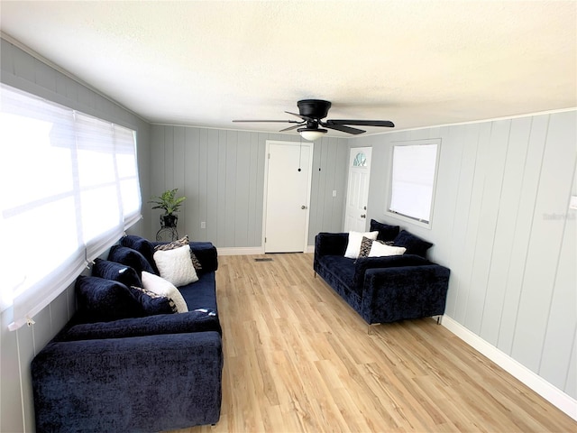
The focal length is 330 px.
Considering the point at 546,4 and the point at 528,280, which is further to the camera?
the point at 528,280

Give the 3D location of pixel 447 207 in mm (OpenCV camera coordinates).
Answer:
(1780, -96, 3672)

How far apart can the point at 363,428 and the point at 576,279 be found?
1.88m

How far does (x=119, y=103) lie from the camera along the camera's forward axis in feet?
11.2

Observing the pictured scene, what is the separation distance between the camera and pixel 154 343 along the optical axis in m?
1.89

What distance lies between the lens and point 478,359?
3.08m

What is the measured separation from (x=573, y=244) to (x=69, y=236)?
354 cm

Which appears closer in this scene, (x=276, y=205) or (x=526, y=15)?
(x=526, y=15)

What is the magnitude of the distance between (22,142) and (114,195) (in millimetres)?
1570

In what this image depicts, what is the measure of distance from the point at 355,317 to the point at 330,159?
3185 millimetres

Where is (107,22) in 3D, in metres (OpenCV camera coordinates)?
(-0.75, -0.80, 1.36)

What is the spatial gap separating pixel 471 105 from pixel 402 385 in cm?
230

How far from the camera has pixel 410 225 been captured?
4.29 m

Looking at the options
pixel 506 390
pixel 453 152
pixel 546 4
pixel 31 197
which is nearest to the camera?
pixel 546 4

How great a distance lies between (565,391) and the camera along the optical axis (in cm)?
245

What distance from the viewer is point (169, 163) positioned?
211 inches

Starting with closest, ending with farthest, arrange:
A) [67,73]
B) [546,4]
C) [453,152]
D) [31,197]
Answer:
1. [546,4]
2. [31,197]
3. [67,73]
4. [453,152]

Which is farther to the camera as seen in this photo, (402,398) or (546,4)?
(402,398)

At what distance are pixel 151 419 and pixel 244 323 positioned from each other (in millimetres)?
1604

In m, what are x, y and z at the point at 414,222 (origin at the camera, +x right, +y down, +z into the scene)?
(1.62, 0.08, 4.22)

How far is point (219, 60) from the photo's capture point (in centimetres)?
181

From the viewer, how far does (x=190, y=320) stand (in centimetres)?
210

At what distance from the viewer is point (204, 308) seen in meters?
2.81
